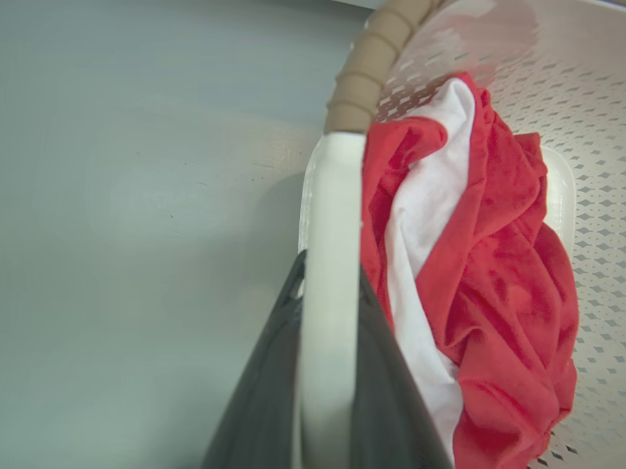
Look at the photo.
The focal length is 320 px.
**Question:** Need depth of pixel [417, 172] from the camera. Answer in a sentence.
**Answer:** In this image, the depth of pixel [417, 172] is roughly 0.138 meters.

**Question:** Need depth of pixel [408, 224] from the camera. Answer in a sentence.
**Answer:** In this image, the depth of pixel [408, 224] is roughly 0.135 meters.

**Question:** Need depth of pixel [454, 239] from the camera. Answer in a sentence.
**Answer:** In this image, the depth of pixel [454, 239] is roughly 0.137 meters.

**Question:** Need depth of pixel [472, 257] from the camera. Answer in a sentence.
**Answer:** In this image, the depth of pixel [472, 257] is roughly 0.147 meters.

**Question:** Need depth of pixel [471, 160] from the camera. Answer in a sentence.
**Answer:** In this image, the depth of pixel [471, 160] is roughly 0.148 meters.

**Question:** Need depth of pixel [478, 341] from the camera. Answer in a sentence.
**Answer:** In this image, the depth of pixel [478, 341] is roughly 0.135 meters.

